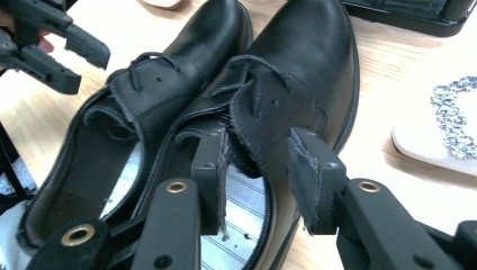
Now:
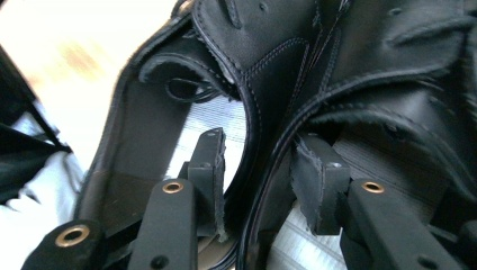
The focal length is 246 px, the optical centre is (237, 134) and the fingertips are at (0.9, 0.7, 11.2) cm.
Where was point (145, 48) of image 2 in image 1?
[86, 104]
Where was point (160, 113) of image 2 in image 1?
[105, 150]
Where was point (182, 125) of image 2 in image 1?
[126, 160]
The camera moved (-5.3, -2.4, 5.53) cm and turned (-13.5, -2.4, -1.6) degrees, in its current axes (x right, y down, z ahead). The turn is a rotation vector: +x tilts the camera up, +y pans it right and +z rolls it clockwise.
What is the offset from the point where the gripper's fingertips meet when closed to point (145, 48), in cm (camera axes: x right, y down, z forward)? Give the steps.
In image 1: (86, 104)
Lens distortion: small
With the camera's turn undone = (86, 104) rotated by (13.5, 2.4, 1.6) degrees = (93, 39)
Parallax in x = 93 - 145 = -52 px
Pixels from centre = 93 - 237 = -144 px
Depth = (focal length * move right - pixels from centre * move ahead) / parallax = (246 * (-5.3) - (-144) * 5.53) / (-52) = (-1303.8 - (-796.32)) / (-52) = -507.48 / (-52) = 9.8 cm
Right of the camera = (x - centre x) * depth / focal length = (145 - 237) * 9.8 / 246 = -3.7 cm
Down from the camera = (y - centre y) * depth / focal length = (48 - 134) * 9.8 / 246 = -3.4 cm
From the fingertips = (right, down, depth) - fingertips = (-3.7, -3.4, 9.8) - (0.9, 0.7, 11.2) = (-4.6, -4.1, -1.4) cm
Would the fingertips close on that exact spot? no
